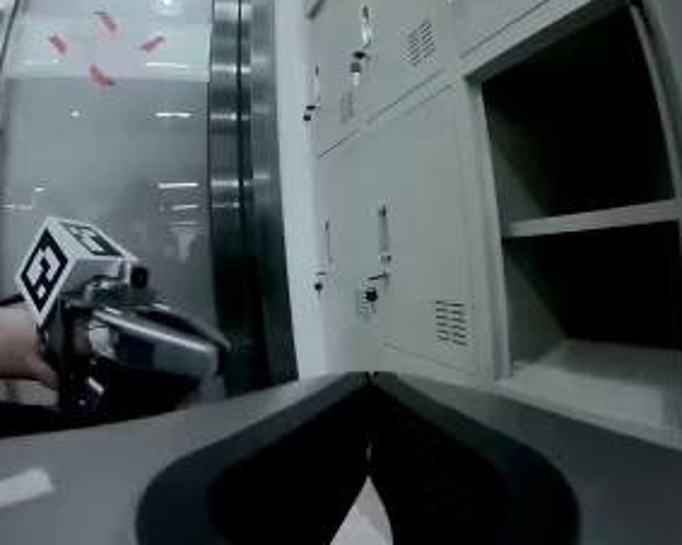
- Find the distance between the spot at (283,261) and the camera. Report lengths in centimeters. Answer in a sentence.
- The depth of the spot at (283,261) is 96.6 centimeters.
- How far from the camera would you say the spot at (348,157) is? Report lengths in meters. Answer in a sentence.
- The spot at (348,157) lies at roughly 0.784 meters from the camera.
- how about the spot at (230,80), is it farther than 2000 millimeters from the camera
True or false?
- False.
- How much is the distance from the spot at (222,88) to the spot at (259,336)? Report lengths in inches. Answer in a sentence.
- The spot at (259,336) lies at a distance from the spot at (222,88) of about 30.9 inches.
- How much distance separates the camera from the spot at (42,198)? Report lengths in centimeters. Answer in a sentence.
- In camera coordinates, the spot at (42,198) has a depth of 92.2 centimeters.
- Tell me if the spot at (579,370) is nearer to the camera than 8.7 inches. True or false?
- False.
